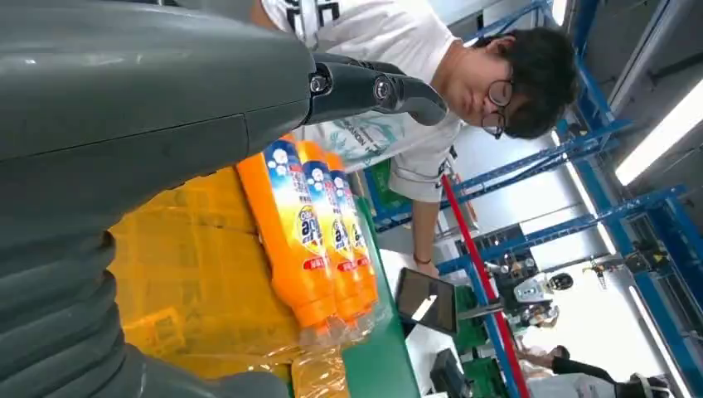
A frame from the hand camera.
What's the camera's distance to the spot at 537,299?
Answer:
Around 3225 millimeters.
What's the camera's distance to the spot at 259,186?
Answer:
Around 438 millimeters.
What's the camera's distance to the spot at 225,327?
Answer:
Around 365 millimeters.
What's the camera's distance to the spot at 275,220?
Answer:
Around 426 millimeters.
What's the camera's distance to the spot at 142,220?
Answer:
Around 327 millimeters.
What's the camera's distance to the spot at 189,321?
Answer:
Around 332 millimeters.
